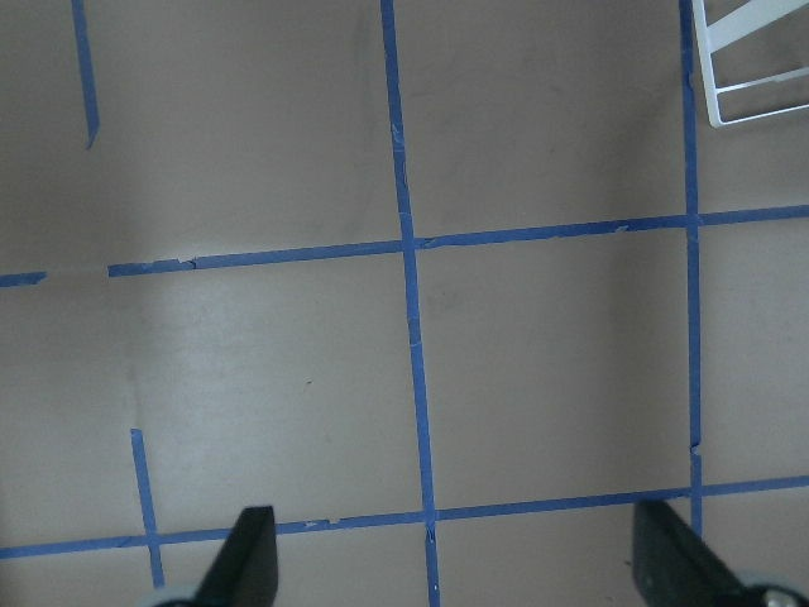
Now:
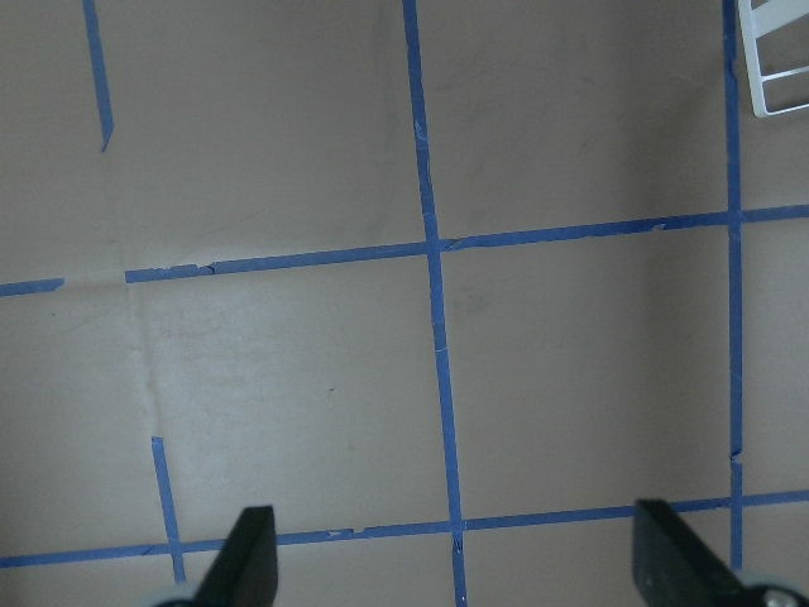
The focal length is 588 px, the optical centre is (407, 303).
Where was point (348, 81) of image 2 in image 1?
[328, 85]
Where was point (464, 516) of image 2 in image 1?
[437, 506]
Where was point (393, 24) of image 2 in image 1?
[372, 32]
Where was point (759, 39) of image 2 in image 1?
[713, 54]
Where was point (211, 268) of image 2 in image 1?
[193, 263]
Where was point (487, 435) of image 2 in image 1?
[459, 427]
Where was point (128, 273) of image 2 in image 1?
[110, 267]
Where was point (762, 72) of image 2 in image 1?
[717, 85]
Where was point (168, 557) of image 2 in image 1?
[145, 548]
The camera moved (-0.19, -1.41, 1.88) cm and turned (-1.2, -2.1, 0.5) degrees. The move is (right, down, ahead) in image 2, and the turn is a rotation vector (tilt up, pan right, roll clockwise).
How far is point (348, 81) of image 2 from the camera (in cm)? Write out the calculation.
In image 1: (328, 85)
Lens distortion: small
Without the rotation = (328, 85) rotated by (1.2, 2.1, -0.5) degrees = (347, 72)
Parallax in y = 72 - 81 = -9 px, too small to triangulate
Depth by eye ~ 45.1 cm
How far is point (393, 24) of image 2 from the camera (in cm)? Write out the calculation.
In image 1: (372, 32)
Lens distortion: small
Without the rotation = (372, 32) rotated by (1.2, 2.1, -0.5) degrees = (391, 18)
Parallax in y = 18 - 24 = -6 px, too small to triangulate
Depth by eye ~ 44.4 cm
